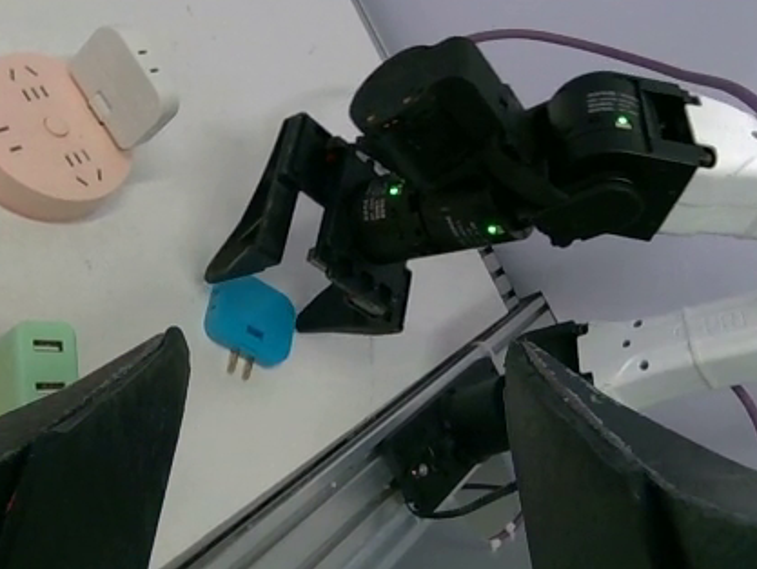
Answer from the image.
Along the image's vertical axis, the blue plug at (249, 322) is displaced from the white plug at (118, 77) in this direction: down.
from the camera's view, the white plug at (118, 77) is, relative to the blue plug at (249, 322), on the left.
